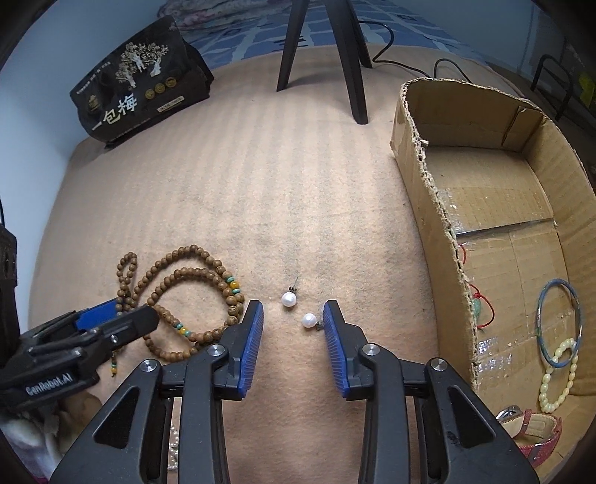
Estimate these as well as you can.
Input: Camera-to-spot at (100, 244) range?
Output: Its depth is about 203 millimeters.
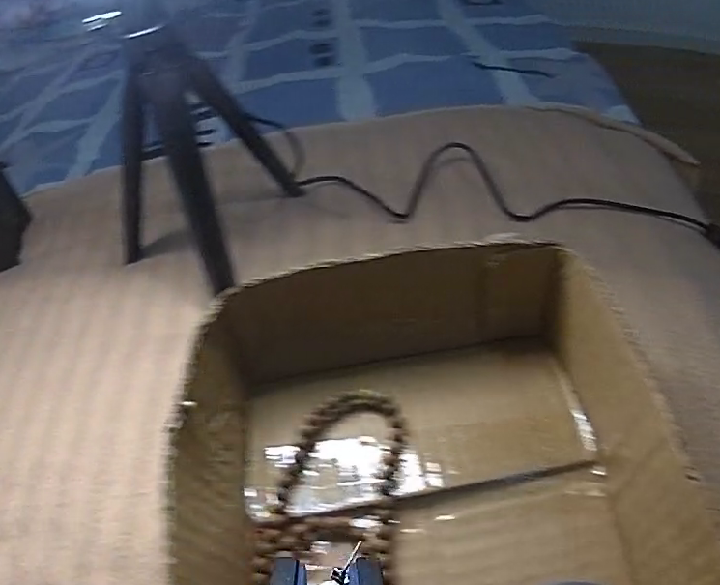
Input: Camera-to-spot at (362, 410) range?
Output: Its depth is about 272 millimeters.
